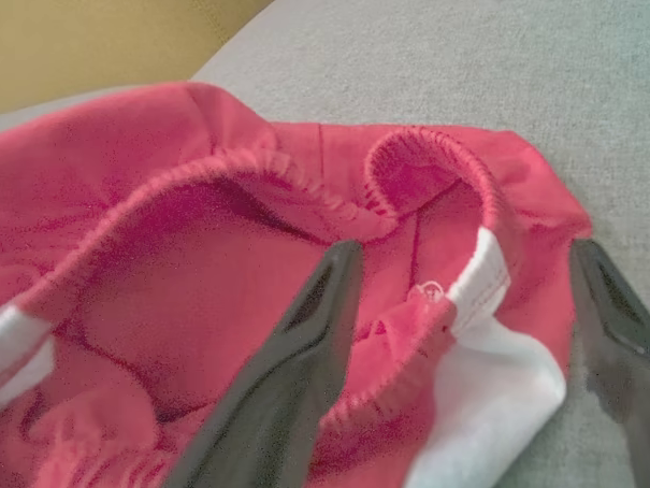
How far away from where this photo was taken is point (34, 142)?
0.184 meters

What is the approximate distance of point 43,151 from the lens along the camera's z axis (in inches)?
7.29

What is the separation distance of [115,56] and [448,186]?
742 millimetres

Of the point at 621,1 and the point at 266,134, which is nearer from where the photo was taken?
the point at 266,134

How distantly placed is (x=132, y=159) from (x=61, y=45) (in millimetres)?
760

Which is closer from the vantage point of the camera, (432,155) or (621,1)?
(432,155)

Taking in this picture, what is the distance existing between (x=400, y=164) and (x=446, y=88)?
0.093 m

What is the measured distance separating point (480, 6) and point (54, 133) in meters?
0.226

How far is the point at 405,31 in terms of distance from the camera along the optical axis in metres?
0.315

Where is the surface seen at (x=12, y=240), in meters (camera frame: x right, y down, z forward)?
(-0.093, -0.002, 0.186)

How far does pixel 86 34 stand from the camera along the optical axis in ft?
2.596

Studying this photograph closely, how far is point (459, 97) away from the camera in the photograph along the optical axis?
0.236 metres

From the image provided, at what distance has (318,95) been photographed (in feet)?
1.007

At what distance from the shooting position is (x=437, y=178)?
0.176 meters

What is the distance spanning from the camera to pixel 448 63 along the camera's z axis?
0.262 metres

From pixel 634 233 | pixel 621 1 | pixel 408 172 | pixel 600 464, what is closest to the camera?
pixel 600 464

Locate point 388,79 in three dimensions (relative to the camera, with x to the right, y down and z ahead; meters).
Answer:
(0.033, -0.089, 0.281)
